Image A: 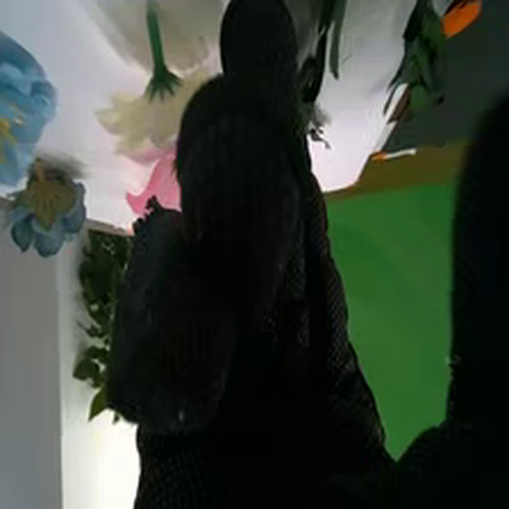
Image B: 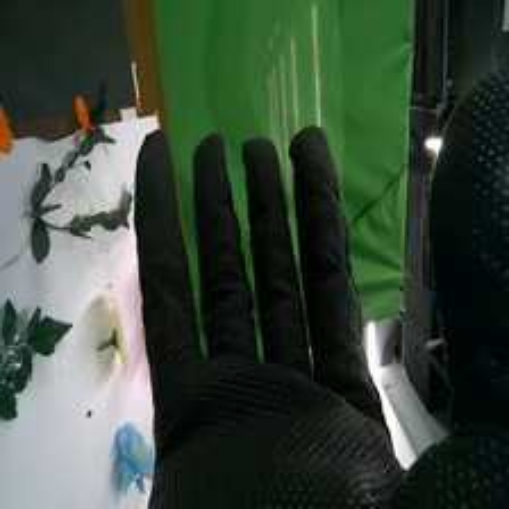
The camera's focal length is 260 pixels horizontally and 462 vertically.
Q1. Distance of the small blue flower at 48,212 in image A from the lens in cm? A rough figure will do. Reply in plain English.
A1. Roughly 16 centimeters.

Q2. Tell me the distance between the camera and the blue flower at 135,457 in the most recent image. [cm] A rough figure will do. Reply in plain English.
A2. Roughly 25 centimeters from the viewpoint.

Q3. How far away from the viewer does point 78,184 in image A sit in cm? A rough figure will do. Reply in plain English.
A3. Approximately 17 centimeters.

